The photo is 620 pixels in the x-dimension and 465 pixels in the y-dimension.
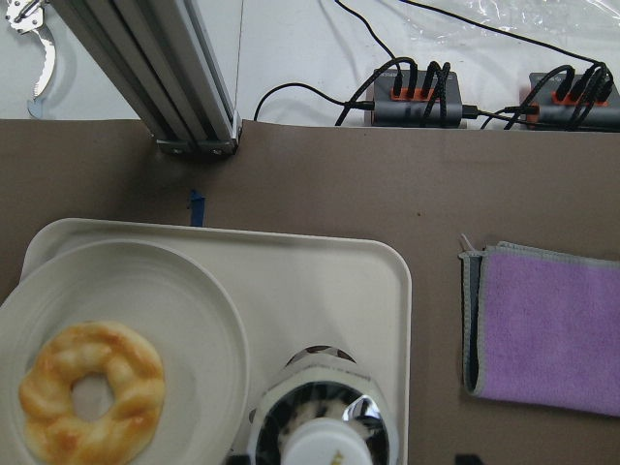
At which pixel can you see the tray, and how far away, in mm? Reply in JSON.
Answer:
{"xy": [320, 281], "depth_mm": 361}

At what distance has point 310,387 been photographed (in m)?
0.19

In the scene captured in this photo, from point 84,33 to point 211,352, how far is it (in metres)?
0.23

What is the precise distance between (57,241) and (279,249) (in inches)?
7.10

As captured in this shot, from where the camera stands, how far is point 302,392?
0.623 feet

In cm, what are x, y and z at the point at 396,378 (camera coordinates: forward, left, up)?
(34.4, -6.6, -11.3)

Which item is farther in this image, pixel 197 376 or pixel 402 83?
pixel 402 83

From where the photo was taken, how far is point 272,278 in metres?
0.36

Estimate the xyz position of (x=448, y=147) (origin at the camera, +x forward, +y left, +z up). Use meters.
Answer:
(0.390, -0.119, 0.072)

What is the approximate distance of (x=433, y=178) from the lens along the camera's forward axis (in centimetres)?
38.3

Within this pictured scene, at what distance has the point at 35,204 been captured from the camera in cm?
37.8

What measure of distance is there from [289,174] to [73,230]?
0.599 feet

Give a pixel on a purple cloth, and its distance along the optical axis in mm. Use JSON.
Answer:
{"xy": [543, 329], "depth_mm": 341}

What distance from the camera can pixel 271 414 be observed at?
7.54 inches

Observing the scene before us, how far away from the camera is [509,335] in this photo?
1.117 feet

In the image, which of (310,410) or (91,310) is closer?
(310,410)

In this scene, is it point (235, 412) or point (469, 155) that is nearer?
point (235, 412)

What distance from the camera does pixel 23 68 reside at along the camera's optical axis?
52.4cm

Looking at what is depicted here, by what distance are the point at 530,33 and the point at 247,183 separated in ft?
1.31
